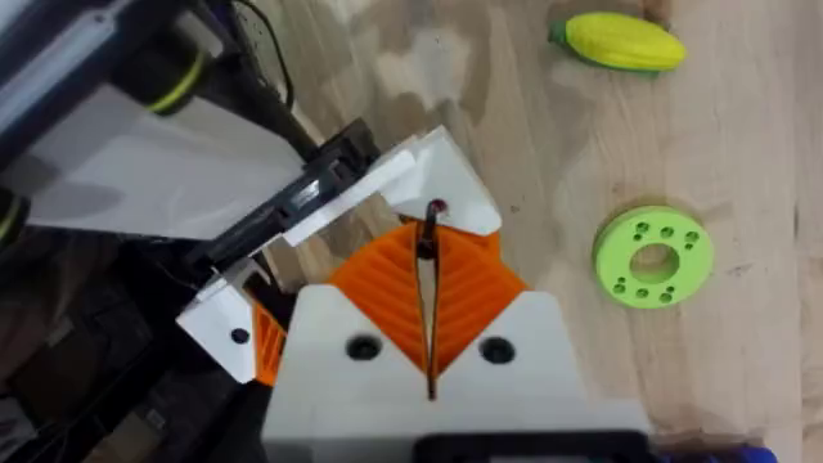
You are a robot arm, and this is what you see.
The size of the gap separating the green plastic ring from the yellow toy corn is 0.103 m.
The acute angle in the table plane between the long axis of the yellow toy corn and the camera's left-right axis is 13°.
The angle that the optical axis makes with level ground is 64°.
